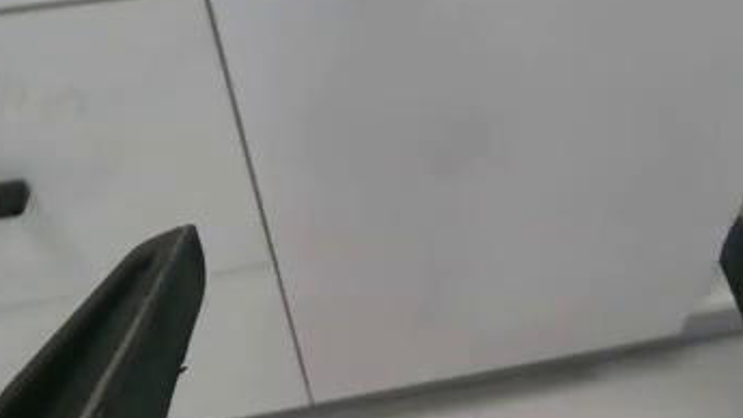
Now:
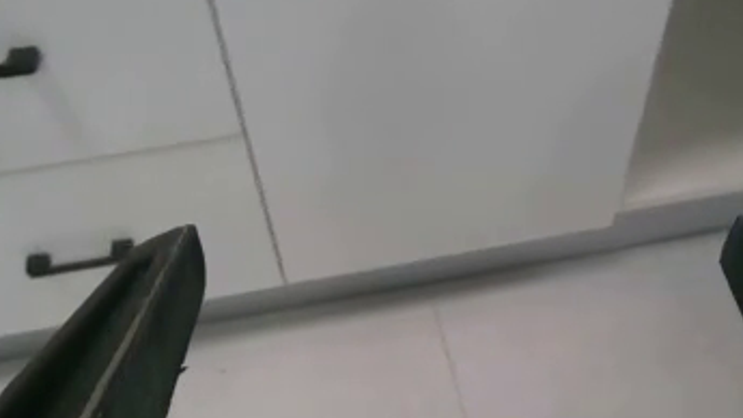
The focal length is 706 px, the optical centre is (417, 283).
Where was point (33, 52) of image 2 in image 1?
[19, 189]
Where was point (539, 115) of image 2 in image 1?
[619, 232]
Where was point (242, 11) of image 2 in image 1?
[280, 138]
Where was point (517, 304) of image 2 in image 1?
[570, 413]
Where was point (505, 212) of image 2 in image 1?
[566, 327]
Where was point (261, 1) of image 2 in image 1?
[305, 126]
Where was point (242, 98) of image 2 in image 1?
[275, 228]
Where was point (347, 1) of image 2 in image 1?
[409, 123]
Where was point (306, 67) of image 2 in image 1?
[354, 194]
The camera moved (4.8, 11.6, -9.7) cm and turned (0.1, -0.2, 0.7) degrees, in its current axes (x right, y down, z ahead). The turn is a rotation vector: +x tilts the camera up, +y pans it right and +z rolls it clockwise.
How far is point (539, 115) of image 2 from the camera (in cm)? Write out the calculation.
Same point in image 1: (619, 232)
Lens distortion: small
Without the rotation = (619, 232) rotated by (-0.1, 0.2, -0.7) degrees = (621, 231)
Parallax in y = 231 - 115 = 116 px
Pixels from centre = 231 - 283 = -52 px
Depth = (focal length · move down - pixels from centre · move ahead) / parallax = (706 · 11.6 - (-52) · (-9.7)) / 116 = (8189.6 - 504.4) / 116 = 7685.2 / 116 = 66.3 cm
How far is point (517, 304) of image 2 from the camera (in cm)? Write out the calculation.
Same point in image 1: (570, 413)
Lens distortion: small
Without the rotation = (570, 413) rotated by (-0.1, 0.2, -0.7) degrees = (574, 412)
Parallax in y = 412 - 304 = 108 px
Pixels from centre = 412 - 283 = 129 px
Depth = (focal length · move down - pixels from centre · move ahead) / parallax = (706 · 11.6 - 129 · (-9.7)) / 108 = (8189.6 - (-1251.3)) / 108 = 9440.9 / 108 = 87.4 cm
